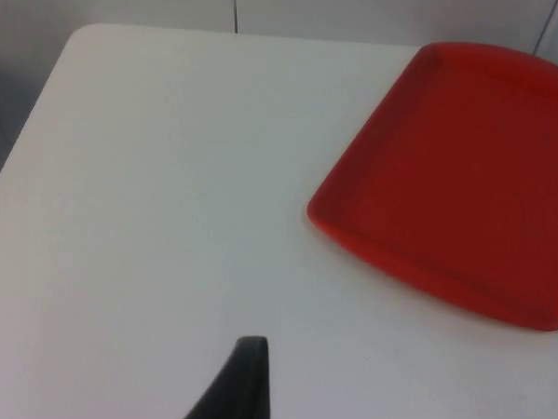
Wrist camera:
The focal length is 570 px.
(1) Distance from camera: which is greater, pixel (102, 100) or pixel (305, 257)?
Solution: Pixel (102, 100)
(2) Which is closer to where the photo was taken from, pixel (243, 183) or pixel (142, 50)?
Solution: Pixel (243, 183)
(3) Measure how far the tray at (468, 170) and pixel (243, 183) are from each other.
Solution: 9.6 inches
(4) Quick one: pixel (531, 308) or the tray at (468, 170), which is farther out from the camera?
Solution: The tray at (468, 170)
(5) Please compute the straight-line distance between pixel (521, 415) and pixel (305, 257).
Solution: 8.9 inches
(6) Distance of pixel (192, 220) from the lens?
Solution: 22.4 inches
(7) How far is pixel (531, 308) away from pixel (192, 220)?
Solution: 12.9 inches
(8) How far off is pixel (102, 100) from pixel (142, 50)?
Solution: 4.0 inches
